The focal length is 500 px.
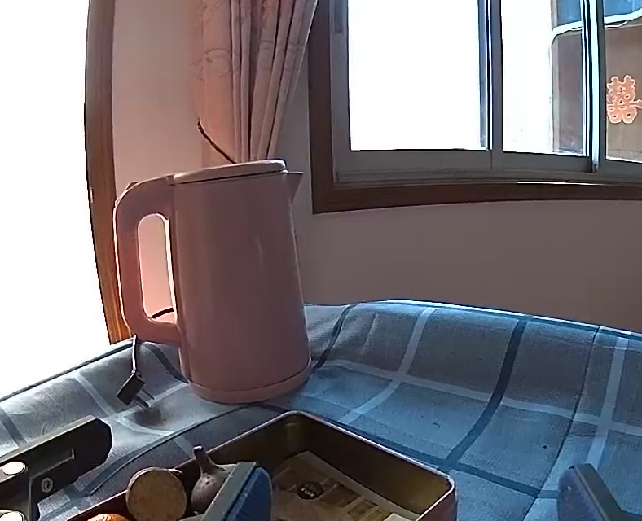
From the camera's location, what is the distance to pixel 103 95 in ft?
3.475

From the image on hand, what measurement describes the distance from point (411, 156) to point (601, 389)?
1.115m

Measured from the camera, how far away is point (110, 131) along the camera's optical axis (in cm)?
107.8

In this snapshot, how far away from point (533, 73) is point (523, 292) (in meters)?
0.789

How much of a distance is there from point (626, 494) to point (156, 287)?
1117mm

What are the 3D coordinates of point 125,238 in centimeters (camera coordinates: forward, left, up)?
(46.8, 19.4, 2.6)

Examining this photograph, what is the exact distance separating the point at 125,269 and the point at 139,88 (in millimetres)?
769

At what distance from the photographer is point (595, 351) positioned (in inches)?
15.98

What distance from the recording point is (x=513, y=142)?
1.591 m

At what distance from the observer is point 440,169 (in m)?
1.455

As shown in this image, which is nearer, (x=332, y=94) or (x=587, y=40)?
(x=332, y=94)

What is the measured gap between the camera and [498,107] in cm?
149.2

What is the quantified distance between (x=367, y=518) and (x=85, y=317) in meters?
1.089

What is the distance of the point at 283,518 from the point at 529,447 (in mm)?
203

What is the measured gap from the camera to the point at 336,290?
1325 mm

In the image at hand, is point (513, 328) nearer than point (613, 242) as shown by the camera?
Yes

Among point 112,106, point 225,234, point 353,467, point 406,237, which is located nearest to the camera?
point 353,467

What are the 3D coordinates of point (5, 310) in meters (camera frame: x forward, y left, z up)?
(1.100, 0.821, -0.090)

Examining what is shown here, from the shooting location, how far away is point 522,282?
5.095 ft

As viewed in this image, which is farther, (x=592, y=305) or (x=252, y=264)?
(x=592, y=305)

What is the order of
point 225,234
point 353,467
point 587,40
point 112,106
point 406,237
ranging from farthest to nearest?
point 587,40 > point 406,237 > point 112,106 > point 225,234 > point 353,467

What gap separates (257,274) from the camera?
0.478 metres

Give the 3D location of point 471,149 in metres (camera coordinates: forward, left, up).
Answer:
(1.482, -0.452, 0.355)
